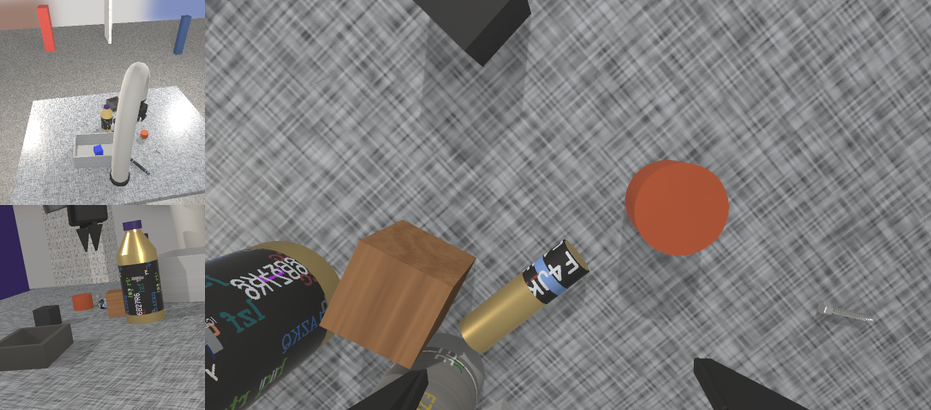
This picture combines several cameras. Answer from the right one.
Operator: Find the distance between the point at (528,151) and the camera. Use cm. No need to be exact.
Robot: It's 20 cm away.
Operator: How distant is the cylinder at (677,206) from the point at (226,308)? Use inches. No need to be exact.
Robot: Roughly 7 in in a straight line.
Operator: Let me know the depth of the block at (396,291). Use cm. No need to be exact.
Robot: 17 cm, roughly.
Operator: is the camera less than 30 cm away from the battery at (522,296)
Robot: yes
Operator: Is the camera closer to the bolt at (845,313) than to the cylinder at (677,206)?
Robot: no
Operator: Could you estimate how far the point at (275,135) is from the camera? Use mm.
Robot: I'd estimate 199 mm.
